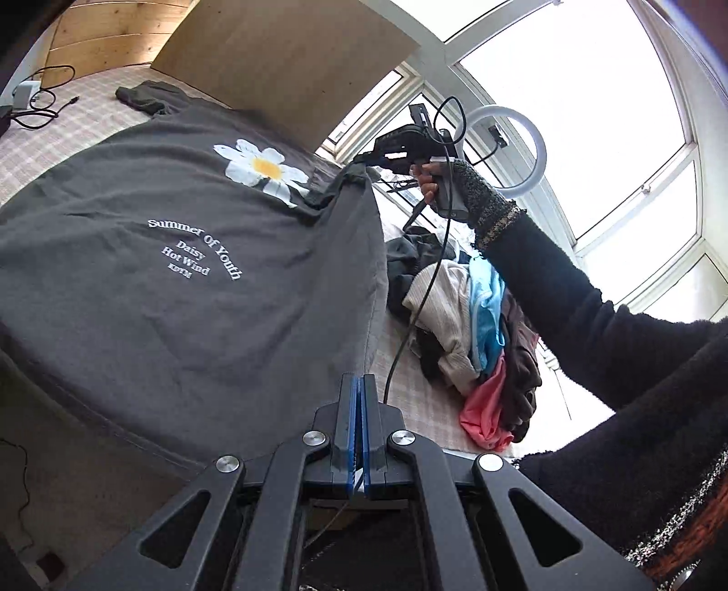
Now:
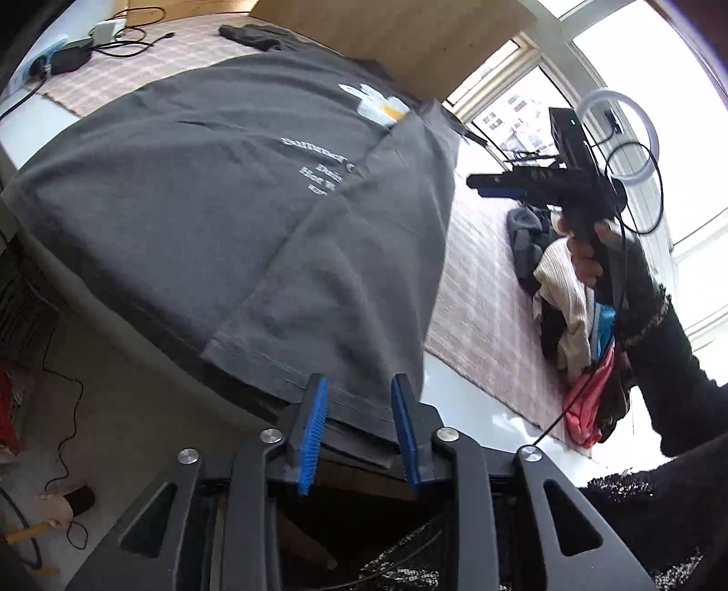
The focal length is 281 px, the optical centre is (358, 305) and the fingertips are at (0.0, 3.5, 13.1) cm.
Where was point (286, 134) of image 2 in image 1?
[153, 215]
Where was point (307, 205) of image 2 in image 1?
[168, 285]
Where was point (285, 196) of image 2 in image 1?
[149, 278]
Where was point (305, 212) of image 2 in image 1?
[167, 293]
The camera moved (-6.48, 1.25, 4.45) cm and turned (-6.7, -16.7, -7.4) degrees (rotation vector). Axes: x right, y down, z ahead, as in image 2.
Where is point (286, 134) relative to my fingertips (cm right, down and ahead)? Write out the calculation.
In image 1: (153, 215)
Lens distortion: noticeable, but triangulation still works here
Without the rotation = (153, 215) rotated by (6.7, 16.7, 7.4) degrees = (266, 174)
Shift in y = 174 - 134 = 40 px
Pixels from centre = 174 - 305 = -131 px
Depth = (focal length × move down - pixels from centre × move ahead) / shift = (281 × 1.25 - (-131) × 4.45) / 40 = (351.25 - (-582.95)) / 40 = 934.2 / 40 = 23.4 cm
Right of the camera ≈ -7.1 cm
Down from the camera ≈ -17.0 cm
Offset = (right, down, depth) - fingertips = (-7.1, -17.0, 23.4) - (0.0, 3.5, 13.1) = (-7.1, -20.5, 10.3) cm
Would closing now pinch that exact spot? no
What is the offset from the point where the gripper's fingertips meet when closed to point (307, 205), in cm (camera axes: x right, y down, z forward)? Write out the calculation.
In image 1: (168, 285)
Lens distortion: too large to triangulate
Depth ≈ 20.7 cm
Right of the camera ≈ -4.0 cm
Down from the camera ≈ -7.8 cm
Offset = (right, down, depth) - fingertips = (-4.0, -7.8, 20.7) - (0.0, 3.5, 13.1) = (-4.0, -11.3, 7.6) cm
Would closing now pinch that exact spot? no
